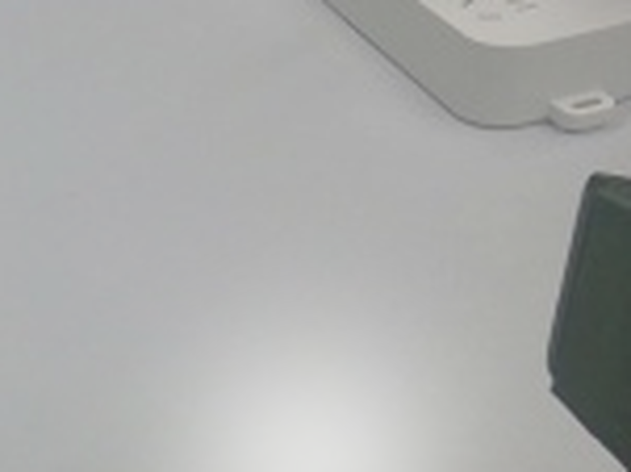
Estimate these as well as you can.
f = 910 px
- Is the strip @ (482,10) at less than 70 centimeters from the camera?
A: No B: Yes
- B: Yes
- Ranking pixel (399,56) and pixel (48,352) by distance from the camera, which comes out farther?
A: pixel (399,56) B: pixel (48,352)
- A: pixel (399,56)
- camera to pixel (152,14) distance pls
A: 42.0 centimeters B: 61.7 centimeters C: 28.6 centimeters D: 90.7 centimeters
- A: 42.0 centimeters
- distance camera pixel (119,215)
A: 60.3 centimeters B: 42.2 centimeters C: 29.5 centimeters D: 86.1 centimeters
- C: 29.5 centimeters
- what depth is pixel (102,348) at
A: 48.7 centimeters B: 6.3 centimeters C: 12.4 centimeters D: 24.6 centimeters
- D: 24.6 centimeters
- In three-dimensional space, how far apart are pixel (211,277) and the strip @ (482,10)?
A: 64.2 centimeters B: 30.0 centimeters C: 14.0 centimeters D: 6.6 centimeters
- C: 14.0 centimeters
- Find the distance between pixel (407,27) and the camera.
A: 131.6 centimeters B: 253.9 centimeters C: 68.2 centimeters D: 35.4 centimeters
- D: 35.4 centimeters
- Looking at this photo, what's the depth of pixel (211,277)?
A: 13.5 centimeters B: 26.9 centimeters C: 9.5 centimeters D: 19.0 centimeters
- B: 26.9 centimeters
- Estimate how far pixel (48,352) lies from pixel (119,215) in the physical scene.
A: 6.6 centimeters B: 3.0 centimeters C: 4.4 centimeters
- A: 6.6 centimeters
